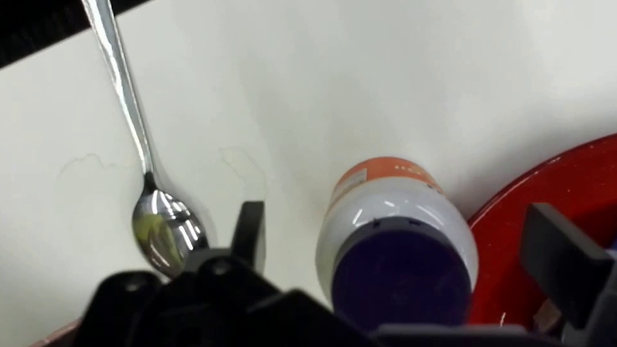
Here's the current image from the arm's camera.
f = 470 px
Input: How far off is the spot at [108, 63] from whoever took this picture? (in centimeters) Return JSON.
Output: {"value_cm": 27.3}
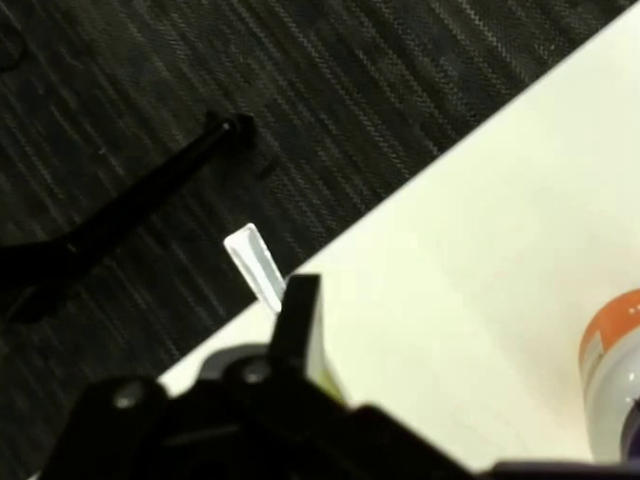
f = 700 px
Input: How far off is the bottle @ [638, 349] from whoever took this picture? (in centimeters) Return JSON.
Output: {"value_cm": 21.8}
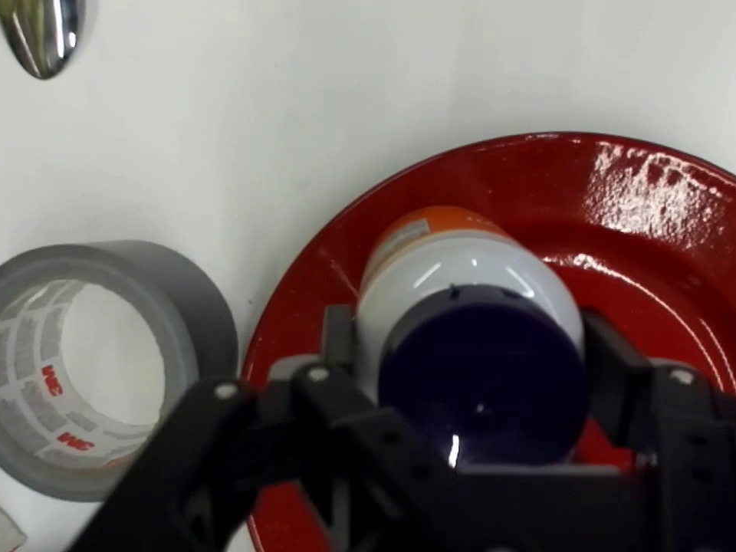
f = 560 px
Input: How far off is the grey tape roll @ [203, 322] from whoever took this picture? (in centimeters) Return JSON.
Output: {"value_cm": 24.3}
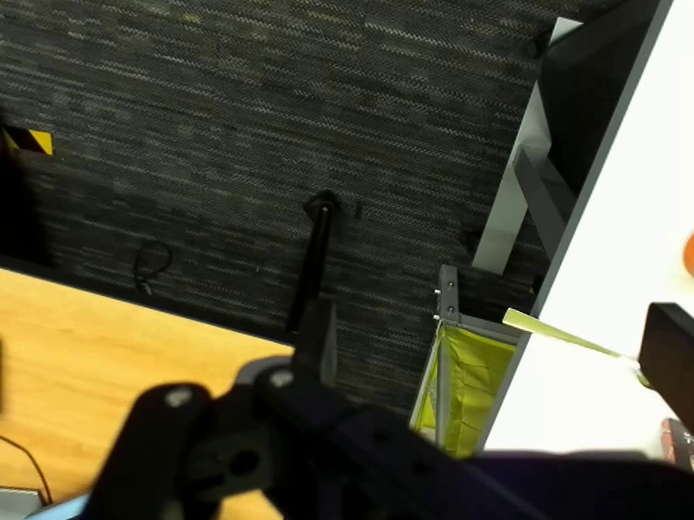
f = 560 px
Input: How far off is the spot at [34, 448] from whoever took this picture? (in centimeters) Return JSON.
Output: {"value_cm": 77.4}
